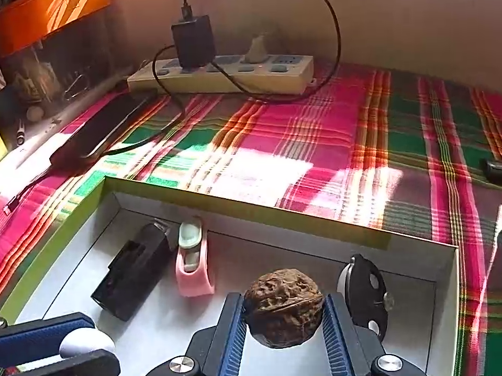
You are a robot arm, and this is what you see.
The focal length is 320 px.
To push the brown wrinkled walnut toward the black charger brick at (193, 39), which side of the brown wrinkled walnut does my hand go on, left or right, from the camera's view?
right

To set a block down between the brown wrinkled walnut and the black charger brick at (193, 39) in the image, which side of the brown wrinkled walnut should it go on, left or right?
left

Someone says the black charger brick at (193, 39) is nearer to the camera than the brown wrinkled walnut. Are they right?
no

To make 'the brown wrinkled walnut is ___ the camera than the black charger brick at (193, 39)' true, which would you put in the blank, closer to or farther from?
closer to

